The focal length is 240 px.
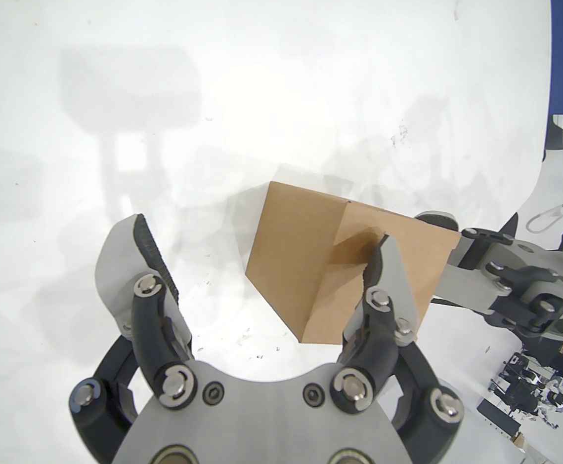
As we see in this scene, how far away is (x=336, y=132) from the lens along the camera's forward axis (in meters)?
0.20

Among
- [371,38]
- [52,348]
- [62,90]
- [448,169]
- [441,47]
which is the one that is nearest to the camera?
[62,90]

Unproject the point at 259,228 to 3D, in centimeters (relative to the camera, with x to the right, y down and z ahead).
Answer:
(-1.7, -0.2, 18.4)

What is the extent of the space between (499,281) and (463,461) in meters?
0.34

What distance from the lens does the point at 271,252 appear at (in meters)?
0.17

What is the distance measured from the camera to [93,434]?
5.7cm

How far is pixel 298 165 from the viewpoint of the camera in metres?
0.19

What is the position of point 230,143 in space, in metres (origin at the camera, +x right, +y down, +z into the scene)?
(-0.034, -0.059, 0.156)

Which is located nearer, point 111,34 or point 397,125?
point 111,34

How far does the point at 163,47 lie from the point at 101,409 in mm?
165

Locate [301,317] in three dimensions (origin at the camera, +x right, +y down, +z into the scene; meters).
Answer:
(0.011, 0.047, 0.132)

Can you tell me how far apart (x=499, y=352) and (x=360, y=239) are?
6.29 m

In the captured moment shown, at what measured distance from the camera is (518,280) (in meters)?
0.14

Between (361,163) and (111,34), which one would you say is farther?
(361,163)

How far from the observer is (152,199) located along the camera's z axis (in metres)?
0.14

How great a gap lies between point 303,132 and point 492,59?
0.29 metres

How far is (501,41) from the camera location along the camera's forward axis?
279 millimetres

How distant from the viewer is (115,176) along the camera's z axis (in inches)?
4.98

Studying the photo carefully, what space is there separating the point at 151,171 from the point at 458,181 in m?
0.36

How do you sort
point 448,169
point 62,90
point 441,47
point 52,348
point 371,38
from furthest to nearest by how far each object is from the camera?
1. point 448,169
2. point 441,47
3. point 371,38
4. point 52,348
5. point 62,90

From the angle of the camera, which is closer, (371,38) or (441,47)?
(371,38)

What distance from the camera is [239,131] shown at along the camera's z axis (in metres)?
0.16

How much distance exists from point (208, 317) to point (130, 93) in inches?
6.49
